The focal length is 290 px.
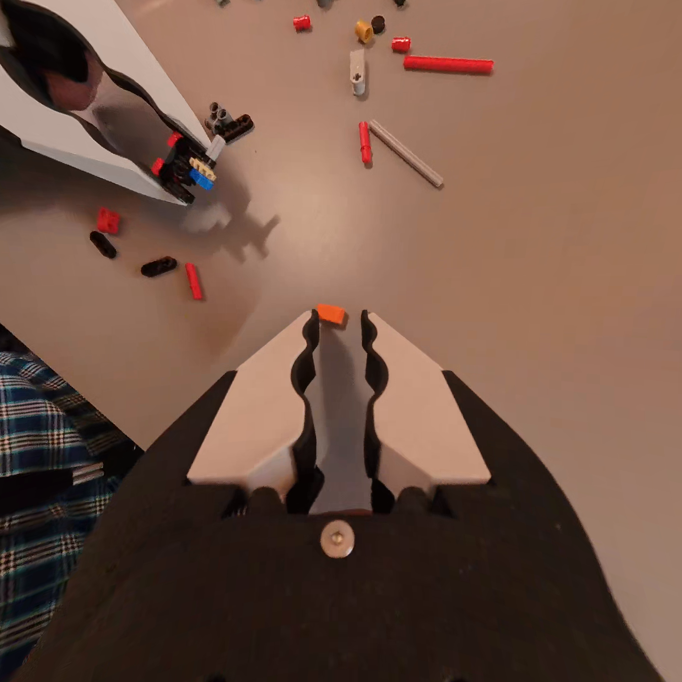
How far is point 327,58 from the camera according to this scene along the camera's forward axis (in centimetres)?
17.6

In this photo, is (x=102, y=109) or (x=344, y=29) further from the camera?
(x=102, y=109)

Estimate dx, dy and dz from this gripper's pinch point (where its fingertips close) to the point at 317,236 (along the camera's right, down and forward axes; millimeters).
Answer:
(-14, -46, 14)

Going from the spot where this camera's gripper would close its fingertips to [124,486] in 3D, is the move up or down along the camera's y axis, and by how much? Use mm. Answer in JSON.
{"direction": "down", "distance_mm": 46}

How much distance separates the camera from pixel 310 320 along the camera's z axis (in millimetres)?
120

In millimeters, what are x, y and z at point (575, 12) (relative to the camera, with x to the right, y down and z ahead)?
(122, -170, 148)

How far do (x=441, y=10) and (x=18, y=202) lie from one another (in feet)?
1.040

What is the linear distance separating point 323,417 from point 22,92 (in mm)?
195

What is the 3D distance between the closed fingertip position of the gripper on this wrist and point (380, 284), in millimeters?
27

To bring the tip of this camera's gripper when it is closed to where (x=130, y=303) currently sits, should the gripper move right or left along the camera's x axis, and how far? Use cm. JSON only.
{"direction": "left", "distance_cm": 13.9}

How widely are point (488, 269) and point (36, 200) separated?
317mm

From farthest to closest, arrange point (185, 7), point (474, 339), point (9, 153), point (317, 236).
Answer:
1. point (9, 153)
2. point (185, 7)
3. point (317, 236)
4. point (474, 339)

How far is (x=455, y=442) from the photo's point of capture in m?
0.071

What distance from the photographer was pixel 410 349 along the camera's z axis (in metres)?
0.104

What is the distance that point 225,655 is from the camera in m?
0.038

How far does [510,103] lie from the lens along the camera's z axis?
0.151 m

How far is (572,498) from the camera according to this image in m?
0.129

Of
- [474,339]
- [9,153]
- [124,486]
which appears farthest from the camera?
[9,153]

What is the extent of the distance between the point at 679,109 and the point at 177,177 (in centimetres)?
24.3

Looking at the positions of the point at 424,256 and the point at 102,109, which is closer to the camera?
the point at 424,256

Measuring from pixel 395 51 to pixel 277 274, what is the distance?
5.76 inches

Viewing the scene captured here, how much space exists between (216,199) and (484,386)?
7.58 inches

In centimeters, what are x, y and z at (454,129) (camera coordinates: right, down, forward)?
(6.2, -11.5, 15.6)

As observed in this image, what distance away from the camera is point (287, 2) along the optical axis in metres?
0.185

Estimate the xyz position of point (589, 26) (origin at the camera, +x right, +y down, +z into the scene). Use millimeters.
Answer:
(127, -161, 146)

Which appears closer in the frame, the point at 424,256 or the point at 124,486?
the point at 124,486

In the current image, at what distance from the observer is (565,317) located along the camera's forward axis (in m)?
0.137
